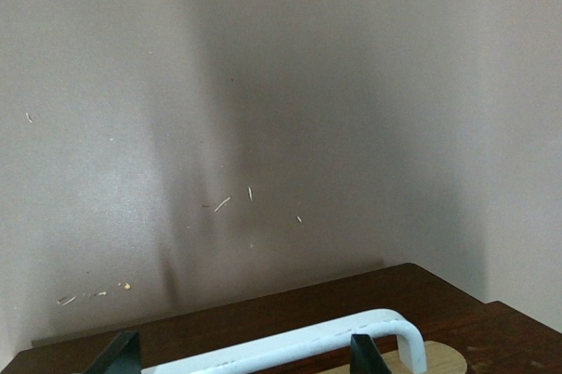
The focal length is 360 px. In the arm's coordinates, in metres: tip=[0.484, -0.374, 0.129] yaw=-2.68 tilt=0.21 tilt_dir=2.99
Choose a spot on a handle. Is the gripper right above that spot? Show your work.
Handle: pixel (293, 352)
Spot straight below the gripper: (245, 343)
Gap right in the picture ~ 0.021 m
Gap up in the picture ~ -0.003 m
Picture right, in the arm's axes = (cos(yaw), sin(yaw)) = (cos(-2.68), sin(-2.68)) = (-0.895, -0.445)
Picture up, in the arm's axes = (-sin(yaw), cos(yaw)) = (0.445, -0.895)
Move = gap right * picture right + gap up * picture up = 0.021 * (-0.895, -0.445) + (-0.003) * (0.445, -0.895) = (-0.020, -0.007) m
Target = tip + move = (0.484, -0.374) + (-0.020, -0.007) = (0.464, -0.381) m
Length of the move = sqrt((-0.020)**2 + (-0.007)**2) = 0.021 m
Lined up (within 0.02 m)? 0.021 >= 0.02, so no
